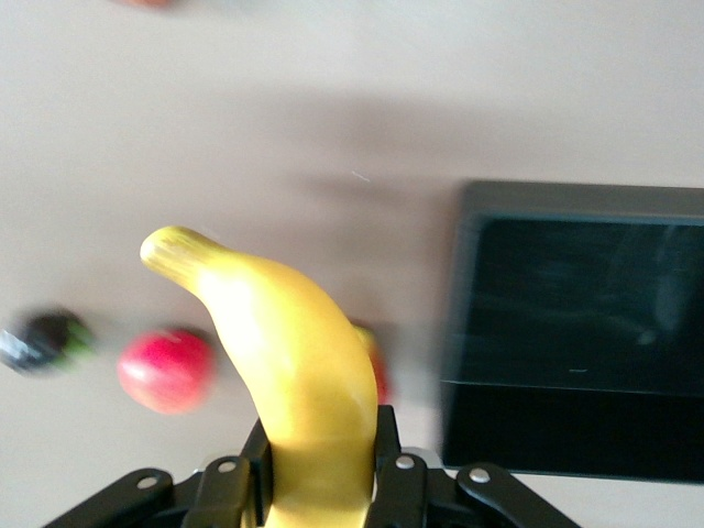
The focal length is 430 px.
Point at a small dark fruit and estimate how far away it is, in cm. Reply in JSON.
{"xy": [43, 342], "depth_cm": 40.2}
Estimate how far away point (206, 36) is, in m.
0.310
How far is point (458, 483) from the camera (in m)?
0.109
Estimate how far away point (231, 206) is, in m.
0.372
